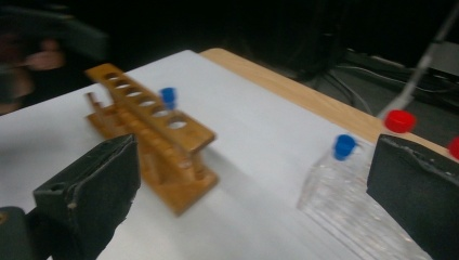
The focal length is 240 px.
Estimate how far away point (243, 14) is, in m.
1.52
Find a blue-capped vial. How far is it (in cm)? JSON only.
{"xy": [344, 146], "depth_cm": 19.1}
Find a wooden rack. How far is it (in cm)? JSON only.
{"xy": [157, 143], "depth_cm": 33.4}
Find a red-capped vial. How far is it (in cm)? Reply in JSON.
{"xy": [398, 120], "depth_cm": 19.6}
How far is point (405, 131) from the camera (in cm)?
19.7
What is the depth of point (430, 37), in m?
1.62
